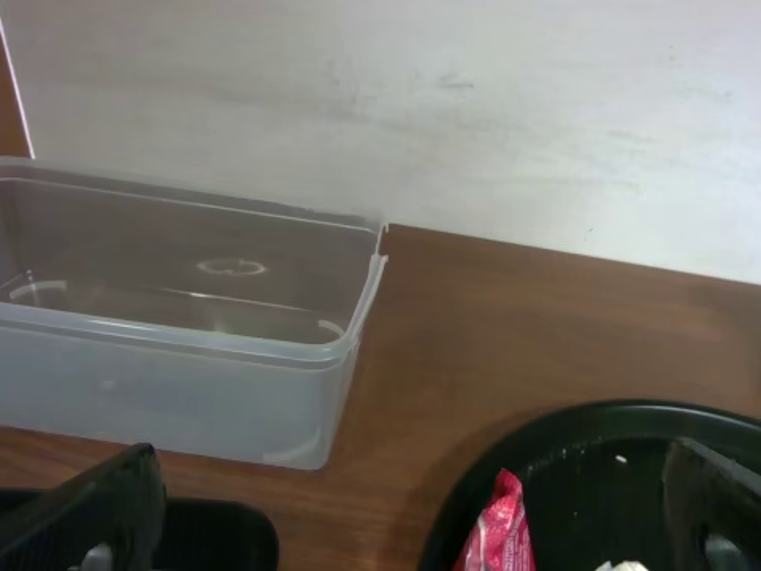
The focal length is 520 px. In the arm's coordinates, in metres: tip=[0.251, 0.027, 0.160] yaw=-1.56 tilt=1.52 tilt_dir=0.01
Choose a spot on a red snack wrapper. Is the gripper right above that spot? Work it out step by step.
Red snack wrapper: at (498, 546)
Spot straight below the gripper: below the image
Gap right in the image: about 0.056 m
Gap up in the image: about 0.079 m
Image right, in the arm's axes = (cos(yaw), sin(yaw)) = (cos(-1.56), sin(-1.56)) = (0.011, -1.000)
Image up, in the arm's axes = (-sin(yaw), cos(yaw)) = (1.000, 0.011)
Move = gap right * image right + gap up * image up = 0.056 * (0.011, -1.000) + 0.079 * (1.000, 0.011) = (0.080, -0.055) m
Goal = tip + move = (0.251, 0.027) + (0.080, -0.055) = (0.331, -0.028) m
Length of the move = sqrt(0.080^2 + (-0.055)^2) = 0.097 m
Lined up (within 0.02 m)? 0.097 >= 0.02, so no
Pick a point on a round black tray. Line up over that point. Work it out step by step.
Round black tray: at (585, 457)
Spot straight below the gripper: below the image
Gap right in the image: about 0.132 m
Gap up in the image: about 0.169 m
Image right, in the arm's axes = (cos(yaw), sin(yaw)) = (cos(-1.56), sin(-1.56)) = (0.011, -1.000)
Image up, in the arm's axes = (-sin(yaw), cos(yaw)) = (1.000, 0.011)
Move = gap right * image right + gap up * image up = 0.132 * (0.011, -1.000) + 0.169 * (1.000, 0.011) = (0.170, -0.130) m
Goal = tip + move = (0.251, 0.027) + (0.170, -0.130) = (0.421, -0.103) m
Length of the move = sqrt(0.170^2 + (-0.130)^2) = 0.214 m
Lined up before the move (within 0.02 m)? 0.214 >= 0.02, so no
